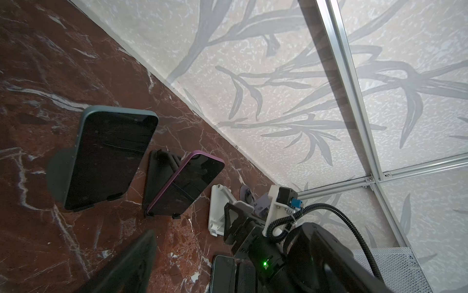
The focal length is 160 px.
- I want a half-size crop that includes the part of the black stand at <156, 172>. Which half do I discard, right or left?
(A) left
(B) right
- B
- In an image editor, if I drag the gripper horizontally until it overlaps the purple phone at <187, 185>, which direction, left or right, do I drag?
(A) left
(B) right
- A
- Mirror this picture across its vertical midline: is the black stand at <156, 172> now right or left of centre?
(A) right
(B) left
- A
